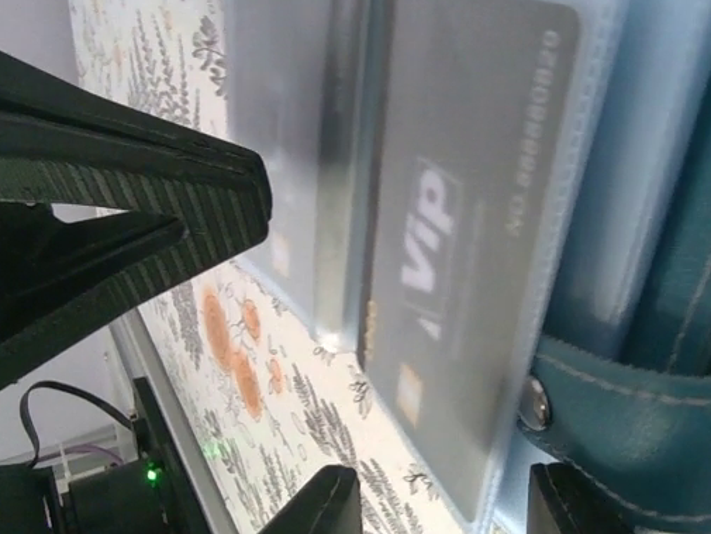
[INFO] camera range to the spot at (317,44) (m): 0.13
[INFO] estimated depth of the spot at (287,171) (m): 0.15
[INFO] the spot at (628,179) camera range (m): 0.07
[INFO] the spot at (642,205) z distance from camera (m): 0.07
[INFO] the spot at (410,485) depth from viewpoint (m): 0.16
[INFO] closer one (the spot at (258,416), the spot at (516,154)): spot at (516,154)
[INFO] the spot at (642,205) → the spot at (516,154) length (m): 0.02
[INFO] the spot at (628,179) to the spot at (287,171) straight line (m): 0.10
